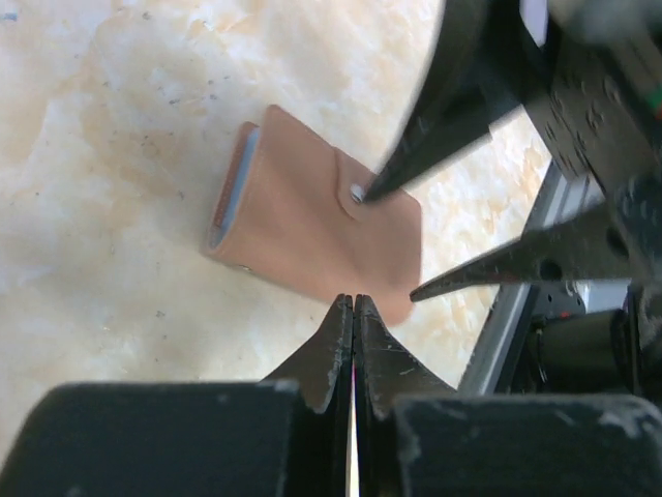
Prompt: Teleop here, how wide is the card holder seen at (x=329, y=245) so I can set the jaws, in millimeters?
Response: It measures about 70 mm.

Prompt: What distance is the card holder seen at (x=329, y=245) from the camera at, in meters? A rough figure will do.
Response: Somewhere near 0.20 m.

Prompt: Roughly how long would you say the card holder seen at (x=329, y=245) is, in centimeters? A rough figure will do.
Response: Probably 11 cm.

